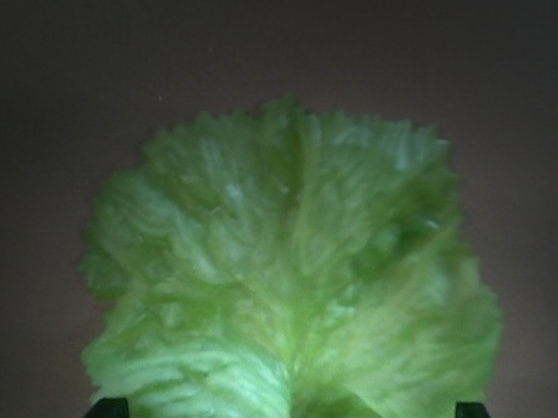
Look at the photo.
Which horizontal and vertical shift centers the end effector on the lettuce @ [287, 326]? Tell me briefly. You'd go 0.3 cm left and 2.6 cm up.
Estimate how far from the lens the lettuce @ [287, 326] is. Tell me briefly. Somewhere near 16.2 cm.
